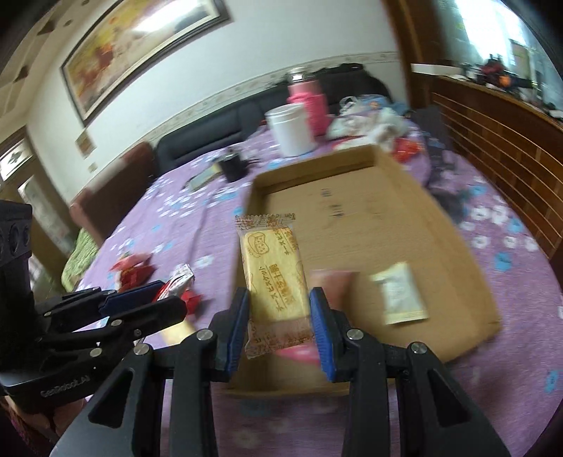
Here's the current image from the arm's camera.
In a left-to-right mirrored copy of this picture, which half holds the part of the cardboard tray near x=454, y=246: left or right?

left

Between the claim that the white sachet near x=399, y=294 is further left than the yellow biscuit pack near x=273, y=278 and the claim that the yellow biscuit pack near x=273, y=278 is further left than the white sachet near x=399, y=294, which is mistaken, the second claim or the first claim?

the first claim

